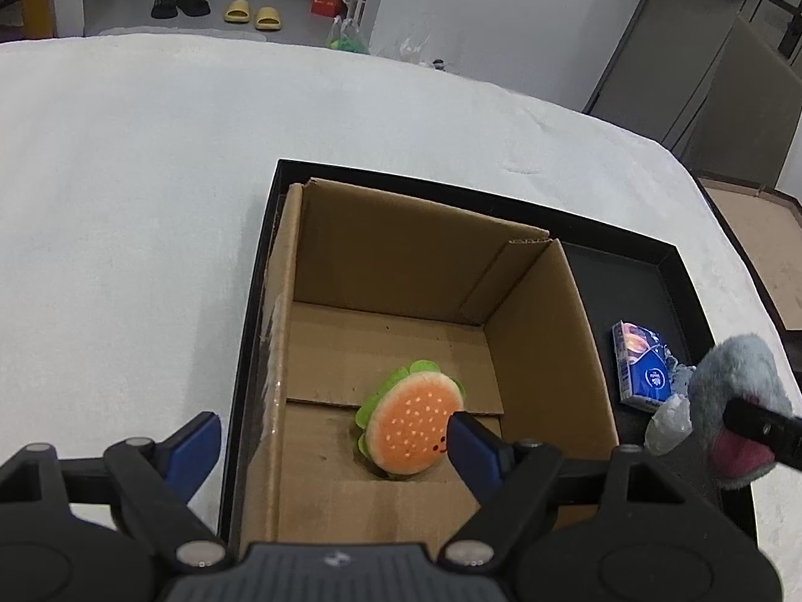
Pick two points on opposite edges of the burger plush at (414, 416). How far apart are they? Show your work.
Actual size ≈ 5.9 cm
Opposite edges: (372, 463), (449, 377)
Size in the image = sqrt((449 - 372)^2 + (463 - 377)^2) = 115 px
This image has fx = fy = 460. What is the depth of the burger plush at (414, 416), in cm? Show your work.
Depth = focal length * actual size / size in the image = 460 * 5.9 / 115 = 23.6 cm
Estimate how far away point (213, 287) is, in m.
0.298
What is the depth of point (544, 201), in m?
0.438
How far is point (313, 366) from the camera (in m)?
0.260
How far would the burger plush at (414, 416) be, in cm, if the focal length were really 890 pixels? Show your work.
Depth = focal length * actual size / size in the image = 890 * 5.9 / 115 = 45.7 cm
